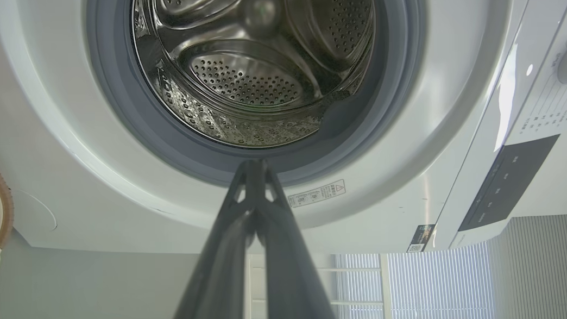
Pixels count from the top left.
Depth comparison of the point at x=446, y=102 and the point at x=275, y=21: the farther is the point at x=275, y=21.
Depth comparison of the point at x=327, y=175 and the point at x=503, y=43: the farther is the point at x=327, y=175.
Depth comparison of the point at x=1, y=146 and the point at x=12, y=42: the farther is the point at x=1, y=146.
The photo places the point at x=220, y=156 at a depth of 38.9 centimetres.
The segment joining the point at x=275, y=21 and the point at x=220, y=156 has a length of 41.3 centimetres.
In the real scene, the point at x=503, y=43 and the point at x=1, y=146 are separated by 58.6 centimetres, point to point.
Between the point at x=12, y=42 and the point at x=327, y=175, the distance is 38.8 centimetres.
